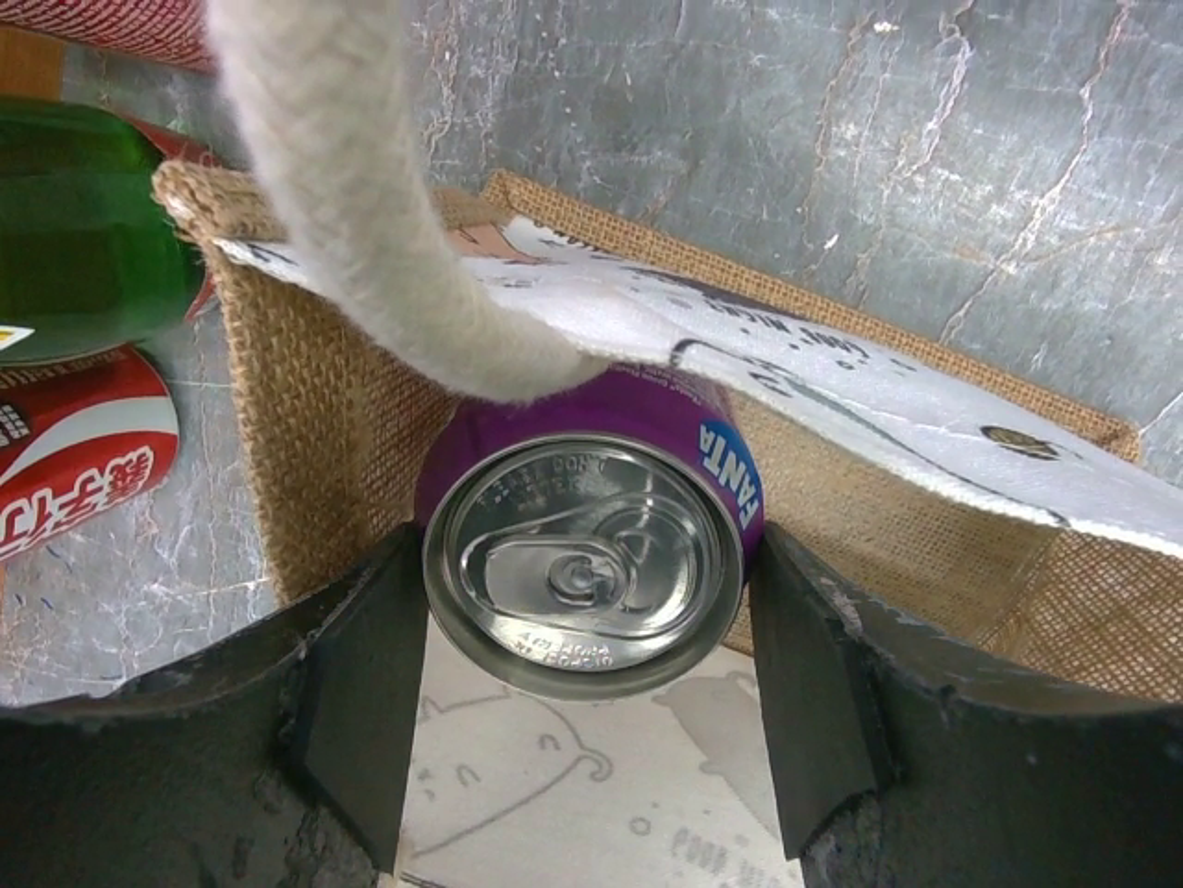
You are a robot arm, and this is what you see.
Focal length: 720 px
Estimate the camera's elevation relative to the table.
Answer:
9 inches
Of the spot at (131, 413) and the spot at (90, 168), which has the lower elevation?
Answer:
The spot at (131, 413)
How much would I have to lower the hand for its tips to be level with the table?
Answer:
4 inches
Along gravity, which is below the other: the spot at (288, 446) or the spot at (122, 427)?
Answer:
The spot at (122, 427)
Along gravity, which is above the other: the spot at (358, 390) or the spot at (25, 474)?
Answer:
The spot at (358, 390)
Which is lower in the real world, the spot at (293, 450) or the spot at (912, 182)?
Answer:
The spot at (912, 182)
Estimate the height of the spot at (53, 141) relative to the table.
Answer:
3 inches
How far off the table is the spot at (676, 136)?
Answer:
0 inches
